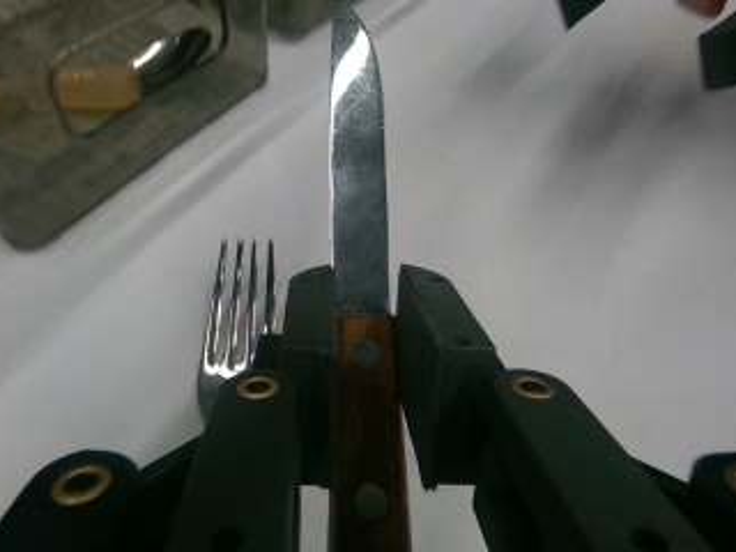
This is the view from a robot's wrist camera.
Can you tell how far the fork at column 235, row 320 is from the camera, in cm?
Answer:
17.0 centimetres, roughly.
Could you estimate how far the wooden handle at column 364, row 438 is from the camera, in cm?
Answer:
Looks like 8.4 centimetres.
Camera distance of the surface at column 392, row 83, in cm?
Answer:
Looks like 26.8 centimetres.
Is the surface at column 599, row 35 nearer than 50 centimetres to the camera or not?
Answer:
Yes.
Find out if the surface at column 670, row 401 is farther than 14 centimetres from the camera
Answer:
Yes.
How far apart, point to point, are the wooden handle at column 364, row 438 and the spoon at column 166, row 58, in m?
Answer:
Close to 0.173 metres.
